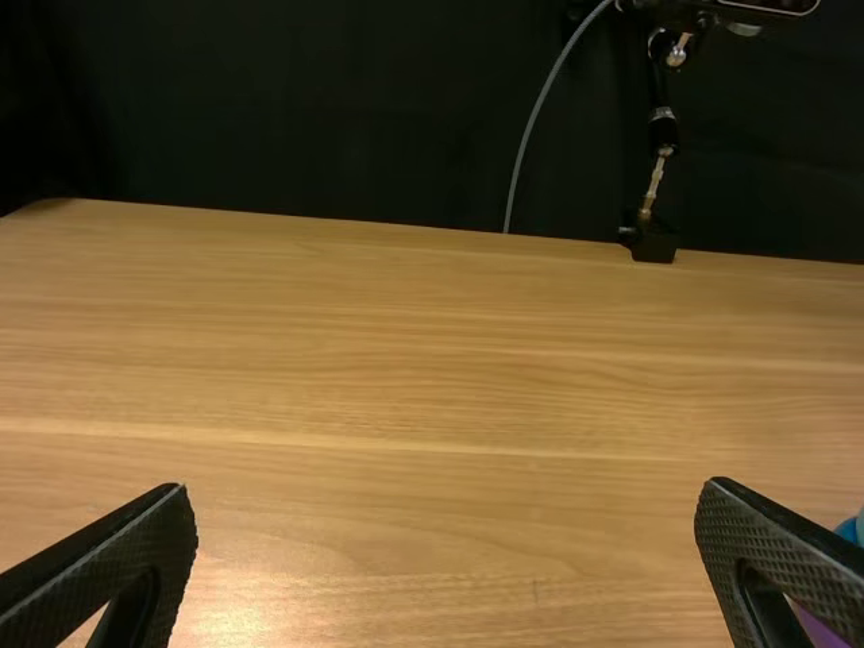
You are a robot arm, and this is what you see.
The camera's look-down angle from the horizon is 31 degrees.
